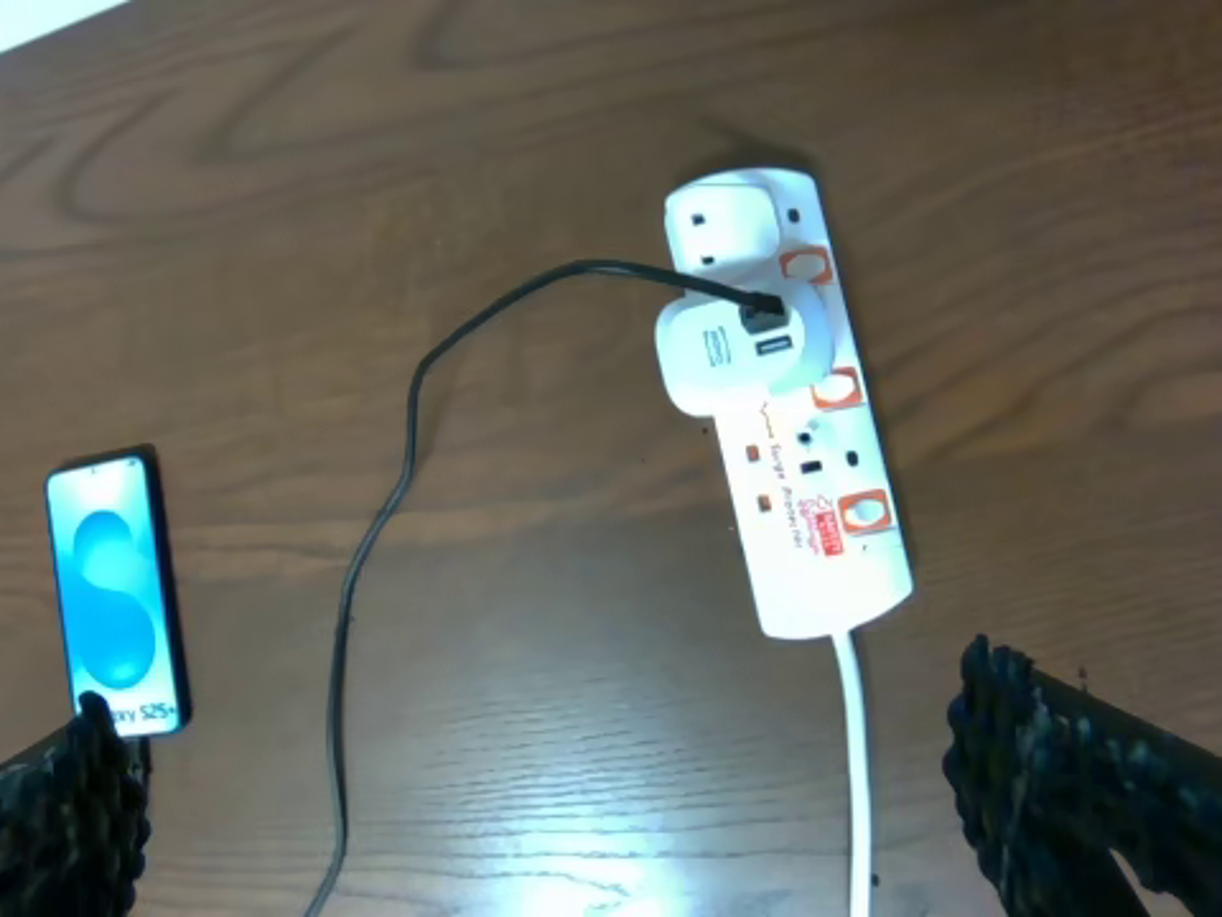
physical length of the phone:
16.0cm
